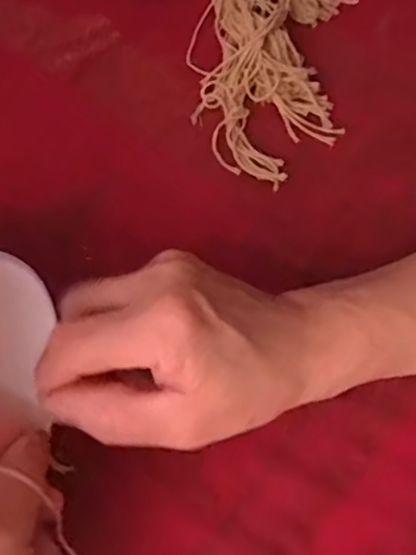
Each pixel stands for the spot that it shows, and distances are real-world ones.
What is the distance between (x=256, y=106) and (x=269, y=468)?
23.0 cm

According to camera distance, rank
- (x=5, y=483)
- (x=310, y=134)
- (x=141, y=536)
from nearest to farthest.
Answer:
(x=5, y=483) < (x=141, y=536) < (x=310, y=134)

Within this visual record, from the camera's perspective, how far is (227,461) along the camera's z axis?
1.005 feet

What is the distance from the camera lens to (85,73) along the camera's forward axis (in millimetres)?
418

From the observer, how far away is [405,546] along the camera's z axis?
293 mm

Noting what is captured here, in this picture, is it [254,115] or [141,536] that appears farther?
[254,115]

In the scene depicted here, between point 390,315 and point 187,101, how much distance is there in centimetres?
21.5

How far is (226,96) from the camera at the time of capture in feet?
1.354

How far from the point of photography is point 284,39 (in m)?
0.420

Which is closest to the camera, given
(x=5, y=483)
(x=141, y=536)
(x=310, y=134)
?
(x=5, y=483)

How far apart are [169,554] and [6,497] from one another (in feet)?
0.288

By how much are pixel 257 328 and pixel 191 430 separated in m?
0.049

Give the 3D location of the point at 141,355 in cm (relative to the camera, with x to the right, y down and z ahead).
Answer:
(-2.6, 2.9, 24.4)

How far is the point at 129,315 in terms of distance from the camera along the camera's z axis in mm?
244

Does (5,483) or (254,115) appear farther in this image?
(254,115)

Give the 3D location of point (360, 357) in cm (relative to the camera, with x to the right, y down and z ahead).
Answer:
(6.8, 3.4, 28.4)

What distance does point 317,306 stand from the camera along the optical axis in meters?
0.293

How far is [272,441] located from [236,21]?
0.955 feet

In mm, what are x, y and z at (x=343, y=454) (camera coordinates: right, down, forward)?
(65, 83, 308)

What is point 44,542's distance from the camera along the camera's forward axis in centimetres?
26.7

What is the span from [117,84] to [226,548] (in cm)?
28.9

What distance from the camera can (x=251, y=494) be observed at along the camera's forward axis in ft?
0.991

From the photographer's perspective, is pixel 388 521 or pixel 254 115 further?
pixel 254 115
